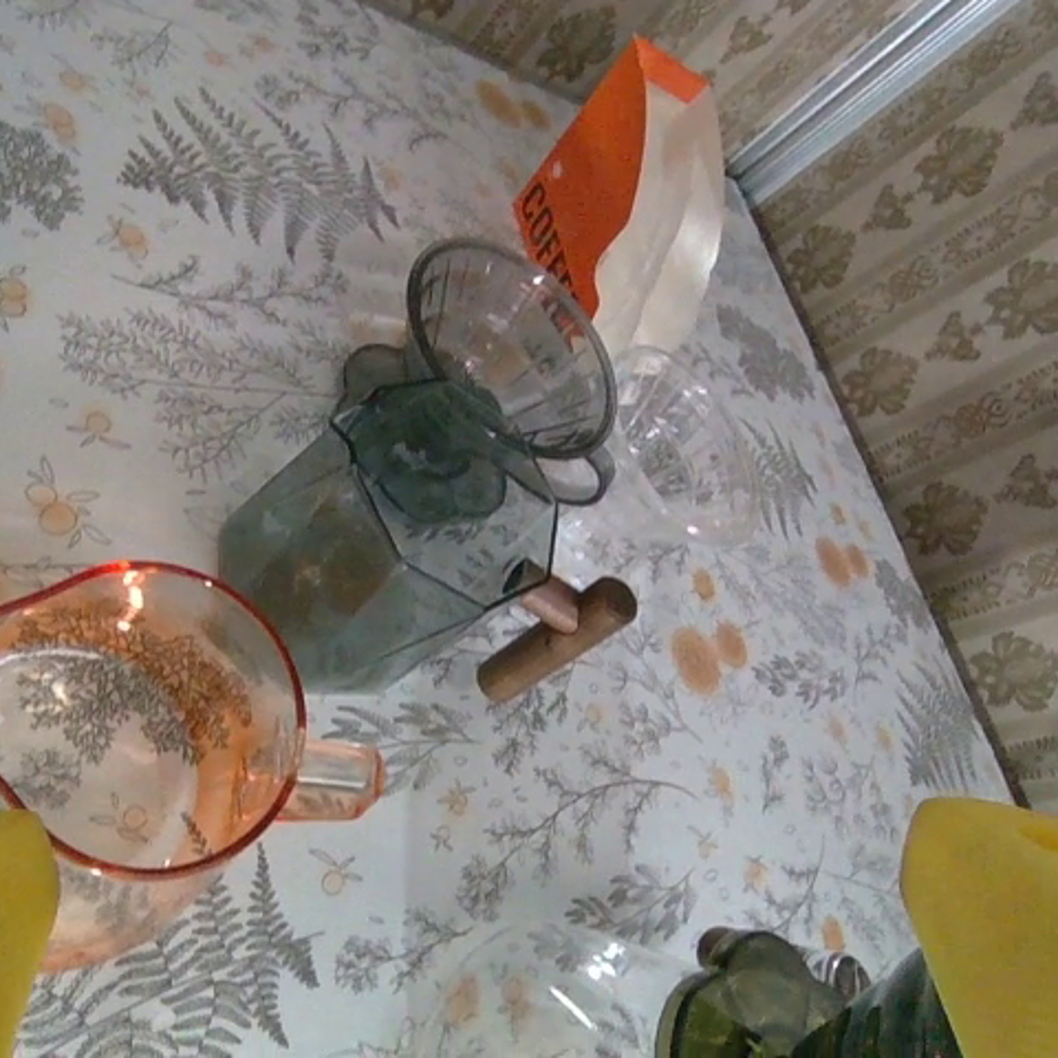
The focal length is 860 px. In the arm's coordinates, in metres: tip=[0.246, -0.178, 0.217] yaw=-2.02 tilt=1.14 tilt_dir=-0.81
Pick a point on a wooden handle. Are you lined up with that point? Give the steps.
Wooden handle: at (538, 651)
Where the gripper would land, going straight down: (14, 979)
Offset right in the picture ≈ 0.147 m
Offset up in the picture ≈ 0.115 m
Picture right, in the arm's axes = (cos(yaw), sin(yaw)) = (cos(-2.02), sin(-2.02)) = (-0.434, -0.901)
Picture up, in the arm's axes = (-sin(yaw), cos(yaw)) = (0.901, -0.434)
Move = offset right × picture right + offset up × picture up = 0.147 × (-0.434, -0.901) + 0.115 × (0.901, -0.434) = (0.040, -0.182) m
Goal = tip + move = (0.246, -0.178) + (0.040, -0.182) = (0.286, -0.360) m
Distance to move = √(0.040² + (-0.182)²) = 0.186 m
Lined up (within 0.02 m)? 0.186 ≥ 0.02, so no
